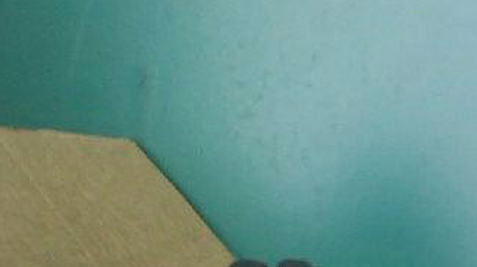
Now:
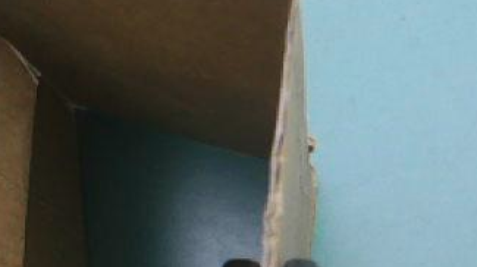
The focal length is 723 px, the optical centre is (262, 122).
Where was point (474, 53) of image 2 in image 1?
out of view
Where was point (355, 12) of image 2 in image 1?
[429, 63]
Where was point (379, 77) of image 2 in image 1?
[448, 145]
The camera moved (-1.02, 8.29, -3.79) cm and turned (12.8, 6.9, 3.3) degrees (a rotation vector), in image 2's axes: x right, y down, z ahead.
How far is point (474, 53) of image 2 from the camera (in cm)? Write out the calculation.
Match in image 1: out of view, so can't triangulate
Estimated depth ≈ 30.0 cm
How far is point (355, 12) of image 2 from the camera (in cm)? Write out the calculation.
Match in image 1: (429, 63)
Lens distortion: small
Without the rotation = (429, 63) rotated by (-12.8, -6.9, -3.3) degrees = (341, 218)
Disparity in y = 218 - 12 = 206 px
Pixels from centre = 218 - 122 = 96 px
Depth = (focal length × move down - pixels from centre × move ahead) / disparity = (723 × 8.29 - 96 × (-3.79)) / 206 = (5993.67 - (-363.84)) / 206 = 6357.51 / 206 = 30.9 cm
